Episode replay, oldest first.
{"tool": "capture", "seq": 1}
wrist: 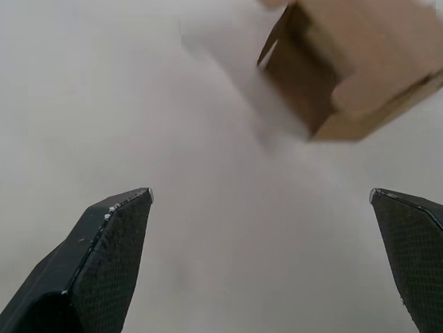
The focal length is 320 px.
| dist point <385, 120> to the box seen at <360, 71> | 0.064m |
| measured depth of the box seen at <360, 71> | 0.171m |
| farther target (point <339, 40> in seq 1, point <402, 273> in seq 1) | point <339, 40> in seq 1 |
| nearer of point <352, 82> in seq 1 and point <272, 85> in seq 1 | point <352, 82> in seq 1 |
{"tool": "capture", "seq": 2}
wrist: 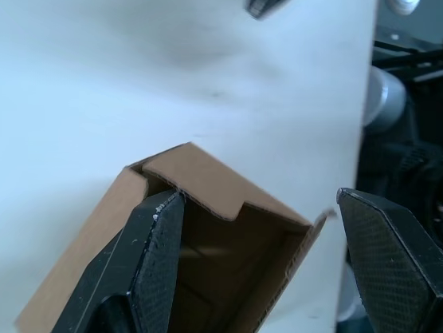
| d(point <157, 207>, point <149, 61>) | 0.138m |
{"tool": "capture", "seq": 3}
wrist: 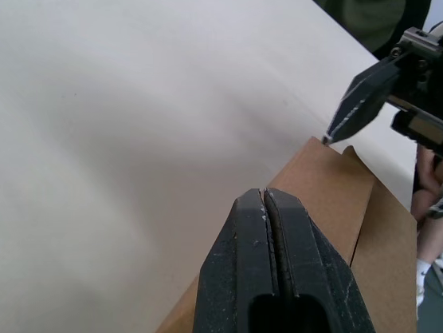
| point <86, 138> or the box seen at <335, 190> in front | the box seen at <335, 190> |
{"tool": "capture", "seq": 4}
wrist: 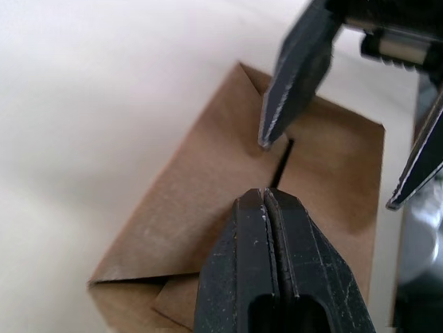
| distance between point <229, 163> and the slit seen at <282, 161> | 0.021m |
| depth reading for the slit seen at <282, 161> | 0.114m |
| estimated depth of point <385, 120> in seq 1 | 0.218m |
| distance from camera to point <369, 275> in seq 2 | 0.078m |
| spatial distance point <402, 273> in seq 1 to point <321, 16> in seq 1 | 0.152m |
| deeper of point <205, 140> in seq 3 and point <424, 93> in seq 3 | point <205, 140> in seq 3 |
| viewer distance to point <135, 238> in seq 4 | 0.085m |
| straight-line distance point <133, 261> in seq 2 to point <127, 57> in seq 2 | 0.153m |
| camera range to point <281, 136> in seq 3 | 0.264m |
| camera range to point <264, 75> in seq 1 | 0.235m |
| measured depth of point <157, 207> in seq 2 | 0.075m |
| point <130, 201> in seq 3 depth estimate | 0.155m |
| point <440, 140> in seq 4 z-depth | 0.087m |
